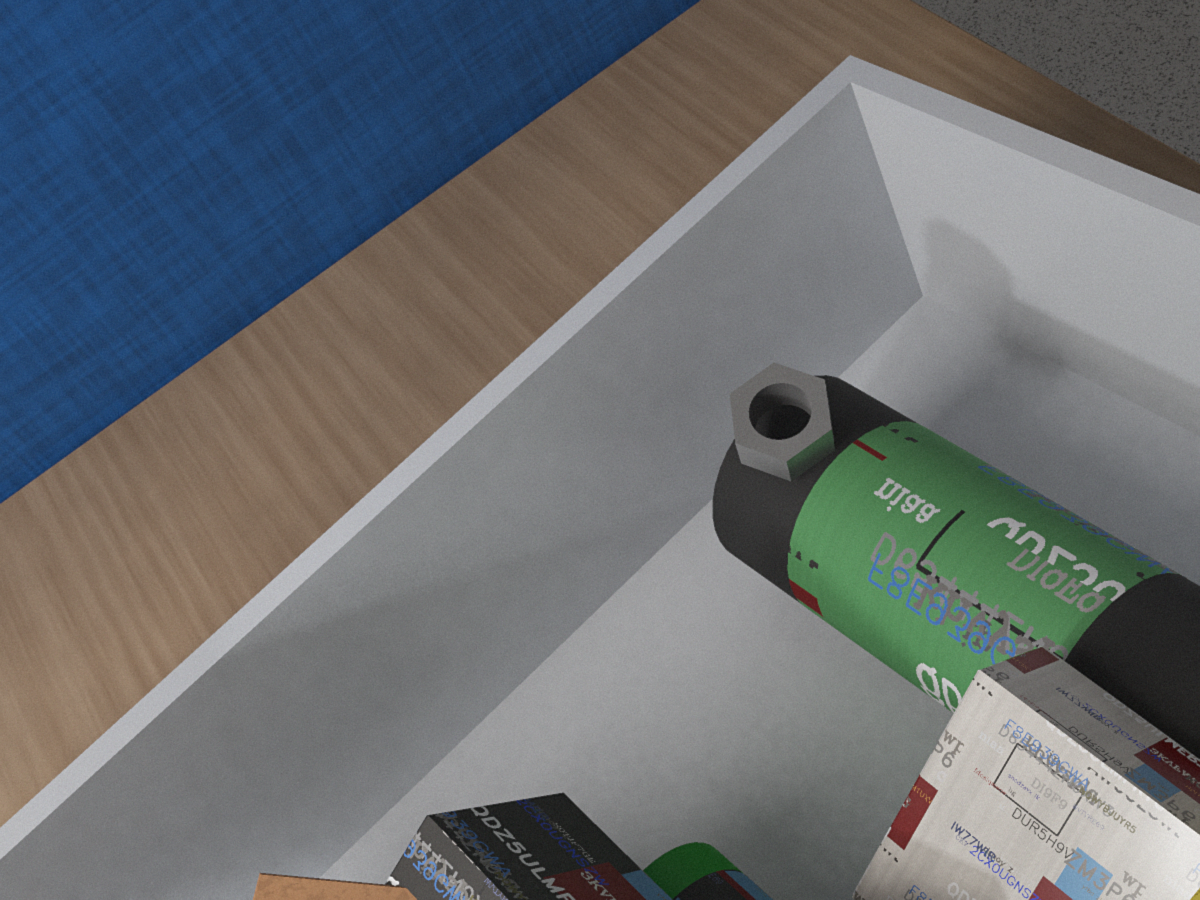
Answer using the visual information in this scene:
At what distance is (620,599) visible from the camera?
689 millimetres

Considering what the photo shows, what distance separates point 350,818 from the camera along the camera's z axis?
0.66m

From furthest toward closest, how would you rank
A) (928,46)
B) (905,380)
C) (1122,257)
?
(928,46)
(905,380)
(1122,257)

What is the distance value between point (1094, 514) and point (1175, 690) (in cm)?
14.5

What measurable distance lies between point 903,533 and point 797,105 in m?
0.18

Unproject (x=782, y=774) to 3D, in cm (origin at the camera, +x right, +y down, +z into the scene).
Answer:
(6.4, 11.3, 61.4)

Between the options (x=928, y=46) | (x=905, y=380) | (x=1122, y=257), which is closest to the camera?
(x=1122, y=257)

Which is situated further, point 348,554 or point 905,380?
point 905,380

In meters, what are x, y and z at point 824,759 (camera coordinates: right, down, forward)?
(0.078, 0.107, 0.612)

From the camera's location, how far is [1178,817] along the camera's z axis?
44.7 cm

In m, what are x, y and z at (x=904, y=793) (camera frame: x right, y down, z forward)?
(0.102, 0.115, 0.593)

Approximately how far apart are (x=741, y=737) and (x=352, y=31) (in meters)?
0.41

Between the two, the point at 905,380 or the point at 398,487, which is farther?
the point at 905,380

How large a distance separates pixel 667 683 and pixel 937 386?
161mm

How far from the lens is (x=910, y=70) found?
0.83m

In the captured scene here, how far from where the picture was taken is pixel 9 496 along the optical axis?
2.900 feet

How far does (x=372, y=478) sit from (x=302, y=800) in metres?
0.19

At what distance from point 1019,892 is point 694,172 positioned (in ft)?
1.46

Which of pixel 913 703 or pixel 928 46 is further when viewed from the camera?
pixel 928 46

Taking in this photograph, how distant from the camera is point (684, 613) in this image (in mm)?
673

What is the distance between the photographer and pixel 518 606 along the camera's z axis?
0.66 m

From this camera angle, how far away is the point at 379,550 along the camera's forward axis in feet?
1.99

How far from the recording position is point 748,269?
25.91 inches
